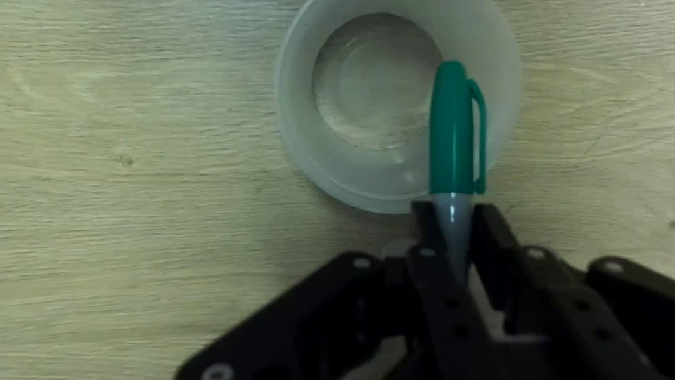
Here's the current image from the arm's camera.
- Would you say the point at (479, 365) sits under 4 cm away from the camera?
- nope
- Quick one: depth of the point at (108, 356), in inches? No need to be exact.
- 13 in
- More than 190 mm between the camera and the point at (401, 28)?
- yep
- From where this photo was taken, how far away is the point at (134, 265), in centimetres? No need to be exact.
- 32 cm
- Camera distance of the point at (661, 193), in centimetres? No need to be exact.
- 32 cm
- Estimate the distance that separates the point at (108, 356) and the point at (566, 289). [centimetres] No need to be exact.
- 33 cm
